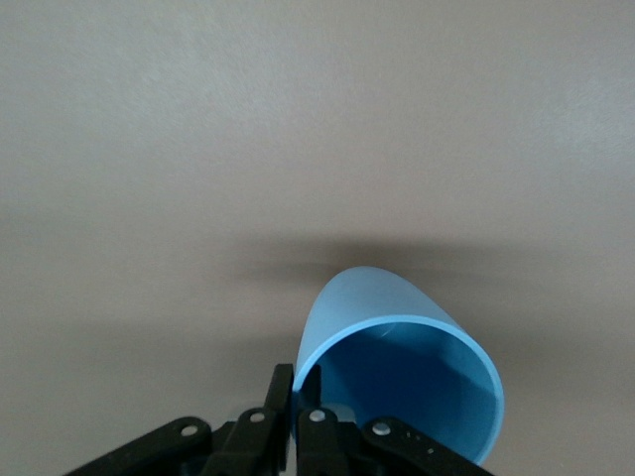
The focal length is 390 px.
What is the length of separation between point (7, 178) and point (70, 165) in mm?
40

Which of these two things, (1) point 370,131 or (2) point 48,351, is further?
(2) point 48,351

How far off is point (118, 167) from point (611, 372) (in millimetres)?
373

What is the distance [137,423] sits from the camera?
27.4cm

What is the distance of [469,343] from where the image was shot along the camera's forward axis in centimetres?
13.1

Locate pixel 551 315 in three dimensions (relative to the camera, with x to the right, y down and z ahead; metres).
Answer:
(0.164, 0.052, 0.271)

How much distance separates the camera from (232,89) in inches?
8.94

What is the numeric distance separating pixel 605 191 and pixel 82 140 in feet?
1.094

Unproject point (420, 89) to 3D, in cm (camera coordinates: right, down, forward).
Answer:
(6.0, -9.2, 23.1)

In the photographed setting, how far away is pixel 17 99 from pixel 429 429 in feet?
0.939

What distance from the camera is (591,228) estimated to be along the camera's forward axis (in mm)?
257

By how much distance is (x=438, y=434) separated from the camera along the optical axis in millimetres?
167

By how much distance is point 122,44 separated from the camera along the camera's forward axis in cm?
21.9

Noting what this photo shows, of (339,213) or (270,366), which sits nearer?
(339,213)

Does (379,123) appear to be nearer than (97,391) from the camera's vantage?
Yes

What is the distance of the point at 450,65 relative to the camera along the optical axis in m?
0.229

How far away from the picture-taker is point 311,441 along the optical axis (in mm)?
103
